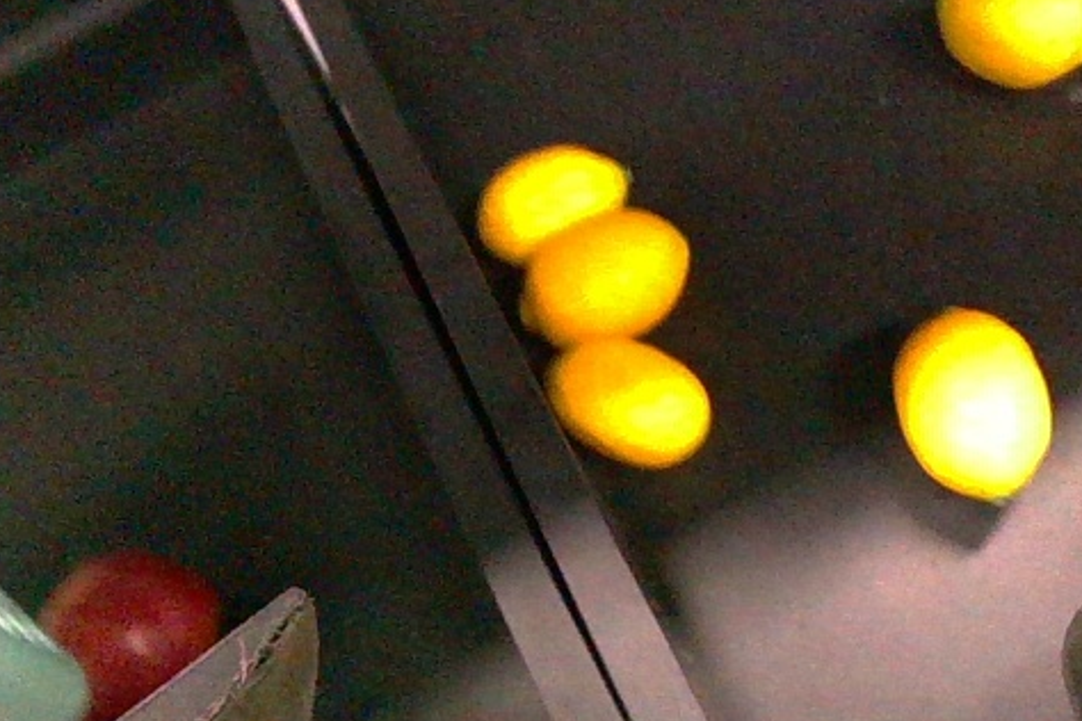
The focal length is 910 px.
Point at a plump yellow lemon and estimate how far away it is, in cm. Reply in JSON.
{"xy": [973, 400], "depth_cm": 38.8}
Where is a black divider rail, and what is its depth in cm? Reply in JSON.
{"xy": [548, 555], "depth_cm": 39.3}
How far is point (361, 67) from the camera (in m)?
0.536
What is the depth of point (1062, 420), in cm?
43.4
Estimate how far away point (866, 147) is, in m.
0.523
